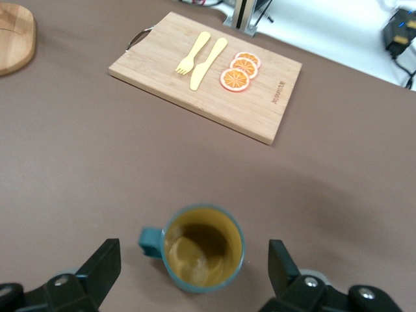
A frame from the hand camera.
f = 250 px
Is the gap between the camera and the cup at (x=202, y=249) smaller than 0.1 meters?
Answer:
no
How far from the camera would you say the point at (x=195, y=155) is?
Answer:
I'd say 0.409 meters.
So how far away from us is the point at (x=17, y=108) in this picture?
Answer:
Approximately 0.409 meters.
Does the camera see the point at (x=5, y=209) at a greater distance than the point at (x=295, y=270)?
Answer:
yes
Please report the distance between the lens and the point at (x=252, y=31).
Answer:
Approximately 0.603 meters.
Does the point at (x=388, y=281) sit beyond the 0.5 meters mark from the camera?
Answer:
no
Estimate the camera's range to the point at (x=277, y=288).
Answer:
Around 0.129 meters.
